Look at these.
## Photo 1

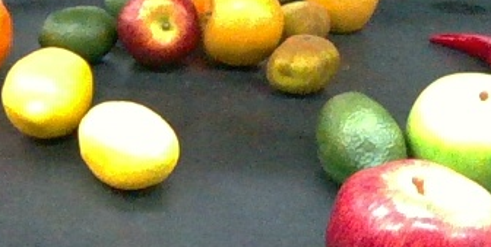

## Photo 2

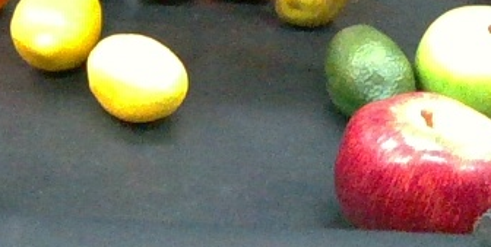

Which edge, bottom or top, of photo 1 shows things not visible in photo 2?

top

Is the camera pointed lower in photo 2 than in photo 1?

yes

